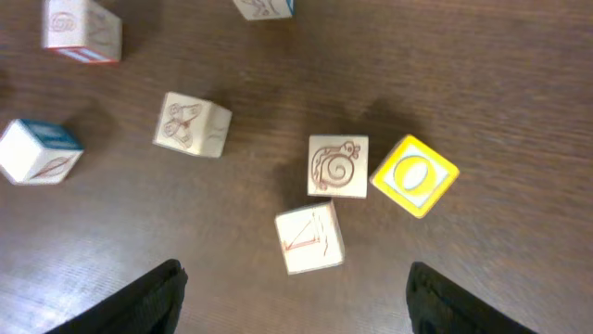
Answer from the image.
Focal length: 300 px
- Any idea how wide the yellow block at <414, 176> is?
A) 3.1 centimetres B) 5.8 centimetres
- A) 3.1 centimetres
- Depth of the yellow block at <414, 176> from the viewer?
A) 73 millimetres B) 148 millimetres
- B) 148 millimetres
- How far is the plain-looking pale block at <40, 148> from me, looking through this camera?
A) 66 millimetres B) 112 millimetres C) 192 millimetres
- C) 192 millimetres
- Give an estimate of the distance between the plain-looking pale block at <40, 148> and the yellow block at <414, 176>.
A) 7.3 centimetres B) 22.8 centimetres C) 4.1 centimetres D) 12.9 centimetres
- B) 22.8 centimetres
